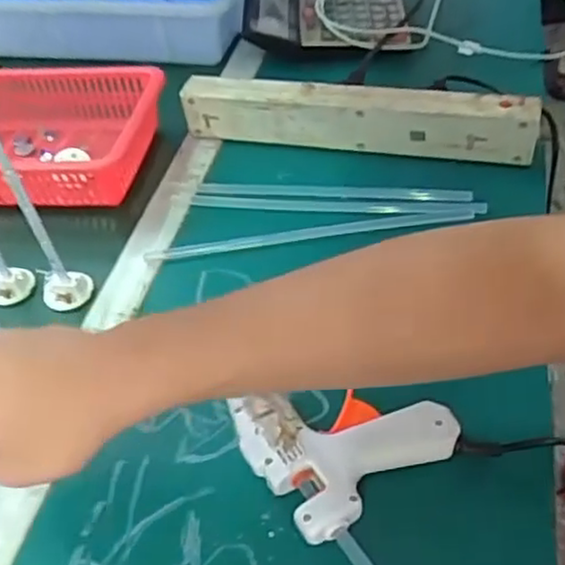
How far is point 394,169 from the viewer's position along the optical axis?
61.1cm

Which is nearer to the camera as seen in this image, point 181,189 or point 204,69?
point 181,189

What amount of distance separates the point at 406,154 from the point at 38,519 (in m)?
0.42

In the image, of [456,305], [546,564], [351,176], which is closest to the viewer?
[456,305]

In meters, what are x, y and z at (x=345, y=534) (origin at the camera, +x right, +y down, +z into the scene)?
(0.034, 0.138, 0.374)

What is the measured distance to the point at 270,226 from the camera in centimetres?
57.6

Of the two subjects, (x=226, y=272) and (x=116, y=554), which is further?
(x=226, y=272)

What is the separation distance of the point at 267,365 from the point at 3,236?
39.2cm

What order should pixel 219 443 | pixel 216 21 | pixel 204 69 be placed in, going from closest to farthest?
pixel 219 443, pixel 216 21, pixel 204 69

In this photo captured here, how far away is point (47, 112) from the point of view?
736mm

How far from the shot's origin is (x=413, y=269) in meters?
0.34

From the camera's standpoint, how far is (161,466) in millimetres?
430

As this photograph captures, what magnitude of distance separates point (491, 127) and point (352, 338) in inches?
12.58

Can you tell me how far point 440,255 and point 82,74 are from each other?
1.623 feet

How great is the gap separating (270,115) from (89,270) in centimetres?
21.8

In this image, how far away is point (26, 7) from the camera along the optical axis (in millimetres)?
791

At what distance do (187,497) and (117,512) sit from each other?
4.3 cm

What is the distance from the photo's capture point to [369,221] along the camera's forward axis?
0.57 metres

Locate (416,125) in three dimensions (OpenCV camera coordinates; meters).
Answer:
(0.116, -0.136, 0.598)

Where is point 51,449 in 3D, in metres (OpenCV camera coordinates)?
(-0.115, 0.083, 0.342)

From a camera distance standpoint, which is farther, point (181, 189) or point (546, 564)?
point (181, 189)

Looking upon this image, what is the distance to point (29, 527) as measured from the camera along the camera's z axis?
0.41 metres

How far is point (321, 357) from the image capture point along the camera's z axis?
0.34 metres
